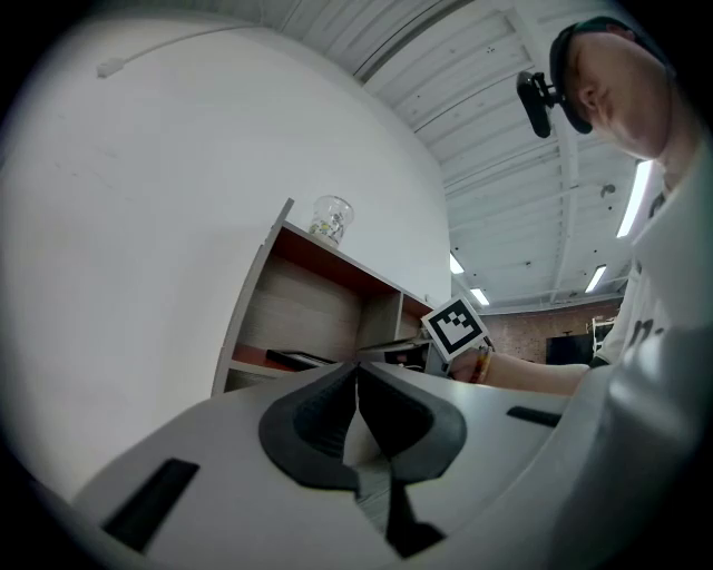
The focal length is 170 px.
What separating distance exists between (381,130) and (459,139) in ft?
3.09

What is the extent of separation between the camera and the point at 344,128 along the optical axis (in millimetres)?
568

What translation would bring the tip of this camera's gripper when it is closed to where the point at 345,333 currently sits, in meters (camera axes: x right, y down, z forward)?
(-0.033, 0.083, 0.328)

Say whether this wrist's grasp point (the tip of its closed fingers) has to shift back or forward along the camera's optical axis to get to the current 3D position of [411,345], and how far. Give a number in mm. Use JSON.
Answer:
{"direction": "forward", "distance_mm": 108}

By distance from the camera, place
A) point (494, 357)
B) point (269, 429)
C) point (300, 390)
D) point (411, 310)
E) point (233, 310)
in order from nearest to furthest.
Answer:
1. point (269, 429)
2. point (300, 390)
3. point (494, 357)
4. point (233, 310)
5. point (411, 310)

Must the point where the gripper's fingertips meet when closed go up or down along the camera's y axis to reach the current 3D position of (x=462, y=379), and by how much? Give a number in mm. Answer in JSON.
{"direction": "down", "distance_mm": 80}

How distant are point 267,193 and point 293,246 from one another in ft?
0.62

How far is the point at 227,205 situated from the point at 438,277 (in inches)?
36.46

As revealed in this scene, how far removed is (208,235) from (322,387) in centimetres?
36.6

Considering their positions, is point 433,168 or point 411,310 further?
point 433,168

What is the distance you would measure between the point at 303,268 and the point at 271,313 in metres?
0.13

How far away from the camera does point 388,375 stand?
0.276ft

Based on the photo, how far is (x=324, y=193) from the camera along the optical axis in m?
0.46

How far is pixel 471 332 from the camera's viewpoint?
181mm

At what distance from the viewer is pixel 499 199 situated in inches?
57.01

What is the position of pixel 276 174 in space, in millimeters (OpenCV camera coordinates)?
(-204, -283, 371)

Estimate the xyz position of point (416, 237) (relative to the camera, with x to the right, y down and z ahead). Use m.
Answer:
(0.289, -0.214, 0.759)

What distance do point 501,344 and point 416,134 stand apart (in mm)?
6090

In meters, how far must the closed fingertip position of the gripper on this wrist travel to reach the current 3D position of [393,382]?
0.04

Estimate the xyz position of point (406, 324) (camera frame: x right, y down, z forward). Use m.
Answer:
(0.182, 0.151, 0.580)

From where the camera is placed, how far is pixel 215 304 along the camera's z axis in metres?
0.26

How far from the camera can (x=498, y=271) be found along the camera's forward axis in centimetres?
262.6

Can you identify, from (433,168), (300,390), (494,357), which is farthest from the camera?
(433,168)

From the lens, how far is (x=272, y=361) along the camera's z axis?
0.24 metres

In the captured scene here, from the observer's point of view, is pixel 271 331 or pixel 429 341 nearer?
pixel 429 341

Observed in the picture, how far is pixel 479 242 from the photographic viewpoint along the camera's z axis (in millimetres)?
2142
